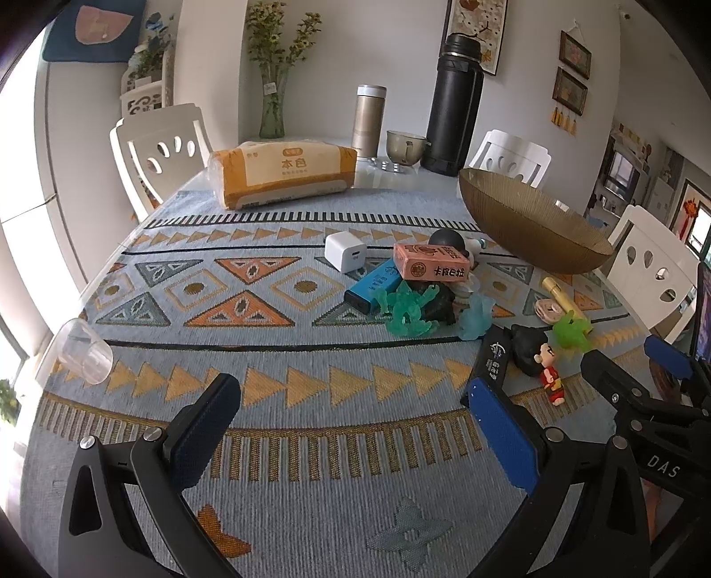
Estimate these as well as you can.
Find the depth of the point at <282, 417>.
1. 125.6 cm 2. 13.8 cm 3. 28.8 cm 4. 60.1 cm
2.
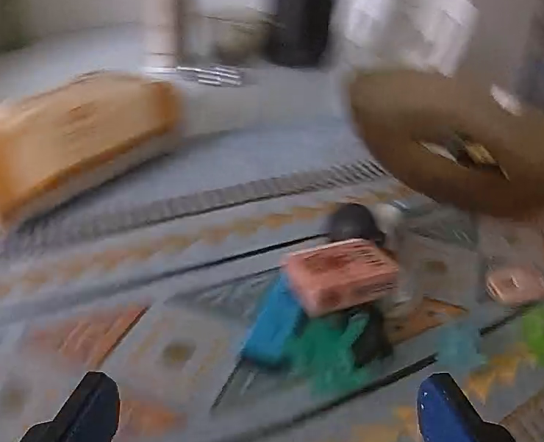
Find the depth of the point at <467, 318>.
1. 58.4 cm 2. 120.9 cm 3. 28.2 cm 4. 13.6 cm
3.
